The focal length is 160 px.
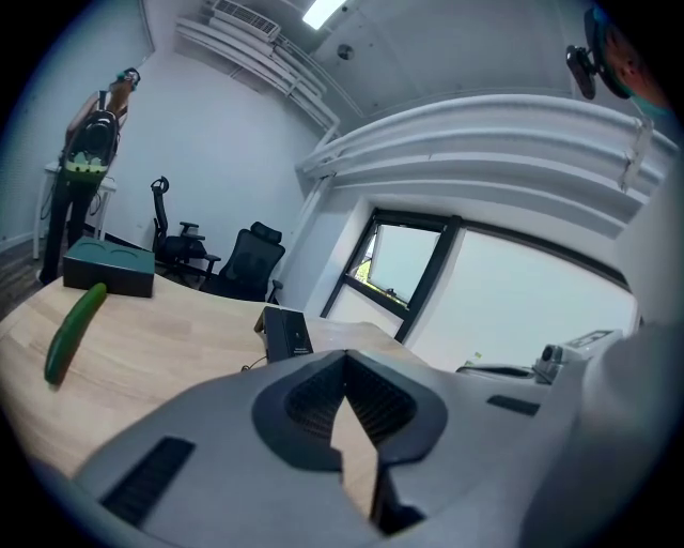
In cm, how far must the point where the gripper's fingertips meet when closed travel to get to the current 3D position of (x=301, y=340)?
30.9

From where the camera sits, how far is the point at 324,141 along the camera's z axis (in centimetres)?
170.9

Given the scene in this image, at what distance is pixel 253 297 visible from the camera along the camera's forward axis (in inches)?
50.37

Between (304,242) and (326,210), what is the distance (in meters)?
0.527

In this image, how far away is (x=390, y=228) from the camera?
1713mm

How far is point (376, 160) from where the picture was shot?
3.877 ft

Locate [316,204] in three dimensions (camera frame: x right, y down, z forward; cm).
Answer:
(-35.0, -92.4, 209.4)

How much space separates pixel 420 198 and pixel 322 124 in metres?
1.850

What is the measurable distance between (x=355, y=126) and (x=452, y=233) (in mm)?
2145

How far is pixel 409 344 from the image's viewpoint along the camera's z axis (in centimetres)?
113.7

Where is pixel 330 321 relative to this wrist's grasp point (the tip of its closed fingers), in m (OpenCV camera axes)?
(-0.065, 0.184, 0.650)

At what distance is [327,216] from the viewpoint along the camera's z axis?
1.933 metres

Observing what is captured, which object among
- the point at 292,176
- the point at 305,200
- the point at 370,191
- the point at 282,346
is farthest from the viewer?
the point at 305,200

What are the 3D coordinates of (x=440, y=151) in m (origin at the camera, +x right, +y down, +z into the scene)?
(0.622, -0.768, 0.786)

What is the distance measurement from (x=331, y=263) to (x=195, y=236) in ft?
4.629

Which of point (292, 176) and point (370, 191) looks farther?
point (292, 176)

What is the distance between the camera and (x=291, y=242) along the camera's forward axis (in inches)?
75.89

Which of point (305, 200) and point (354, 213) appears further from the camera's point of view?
point (305, 200)

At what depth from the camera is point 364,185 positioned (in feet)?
5.285

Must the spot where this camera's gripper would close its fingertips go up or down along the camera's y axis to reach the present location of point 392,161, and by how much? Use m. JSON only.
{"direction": "up", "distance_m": 1.010}

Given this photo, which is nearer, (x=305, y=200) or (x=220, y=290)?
(x=220, y=290)

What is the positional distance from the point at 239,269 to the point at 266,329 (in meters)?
1.290

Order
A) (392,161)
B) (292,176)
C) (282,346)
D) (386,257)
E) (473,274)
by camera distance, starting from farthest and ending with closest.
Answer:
(292,176) → (386,257) → (392,161) → (473,274) → (282,346)

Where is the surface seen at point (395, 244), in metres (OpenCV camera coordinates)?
(0.563, -0.295, 1.642)

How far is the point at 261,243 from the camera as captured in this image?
1519mm

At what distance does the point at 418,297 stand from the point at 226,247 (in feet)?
7.414

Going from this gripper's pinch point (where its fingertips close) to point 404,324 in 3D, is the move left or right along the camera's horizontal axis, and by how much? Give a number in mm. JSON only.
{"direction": "right", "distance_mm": 451}
